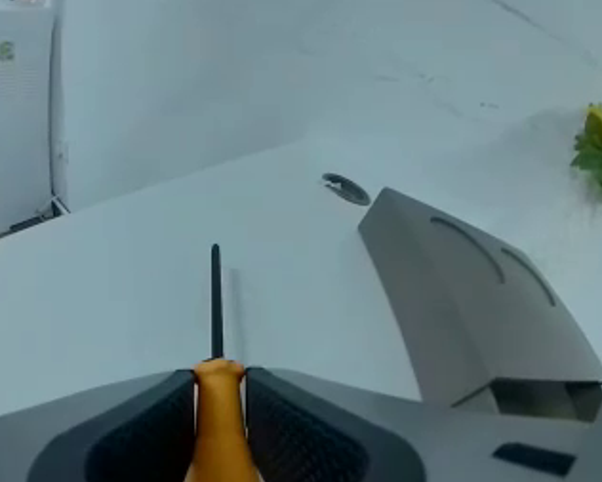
Looking through the camera, the small round disc at pixel 345,187 is about 35.2 cm away.
Looking through the camera, the surface at 159,204 is about 18.3 cm away.
Looking through the camera, the surface at 227,27 is about 41.5 cm away.
Looking through the camera, the surface at 290,361 is about 14.4 cm away.
